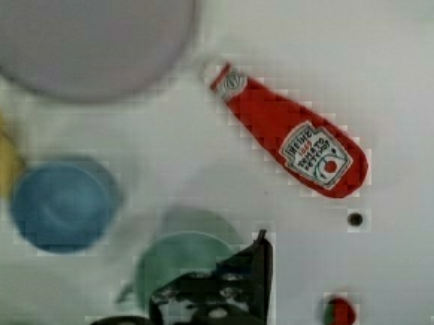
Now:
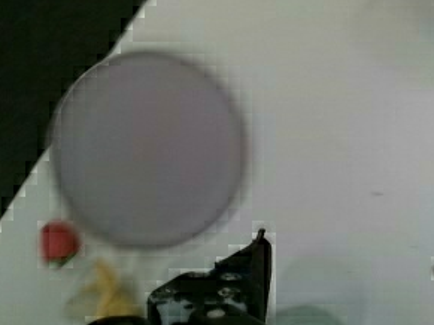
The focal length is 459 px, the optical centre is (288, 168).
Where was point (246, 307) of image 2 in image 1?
on the gripper
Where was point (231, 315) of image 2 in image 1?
on the gripper
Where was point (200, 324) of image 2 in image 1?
on the gripper
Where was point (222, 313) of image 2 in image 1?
on the gripper
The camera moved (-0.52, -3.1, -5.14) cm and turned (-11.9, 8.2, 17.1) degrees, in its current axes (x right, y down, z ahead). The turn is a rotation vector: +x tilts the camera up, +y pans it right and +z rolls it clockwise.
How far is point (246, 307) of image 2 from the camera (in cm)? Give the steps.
In image 1: it moves with the camera, so can't triangulate
Depth by eye ≈ 11.1 cm
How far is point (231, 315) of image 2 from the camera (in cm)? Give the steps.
In image 1: it moves with the camera, so can't triangulate
Depth by eye ≈ 10.0 cm
